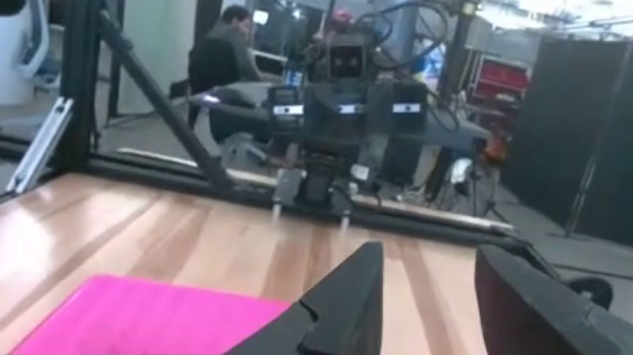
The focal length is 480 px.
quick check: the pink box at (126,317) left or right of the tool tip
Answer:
Left.
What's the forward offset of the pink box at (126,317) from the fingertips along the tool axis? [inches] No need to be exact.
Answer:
6 inches.
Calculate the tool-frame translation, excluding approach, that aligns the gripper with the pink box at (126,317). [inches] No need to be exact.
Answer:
Left: 7 inches / down: 5 inches.
